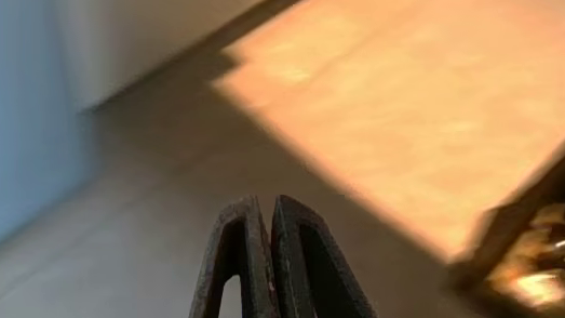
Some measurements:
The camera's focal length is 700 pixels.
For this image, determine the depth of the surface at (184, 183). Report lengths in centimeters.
Around 128.4 centimeters.
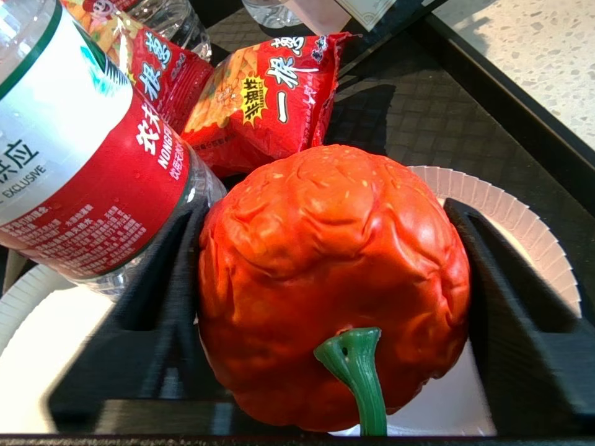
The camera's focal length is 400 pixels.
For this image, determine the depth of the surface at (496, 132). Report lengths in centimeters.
Around 19.3 centimeters.
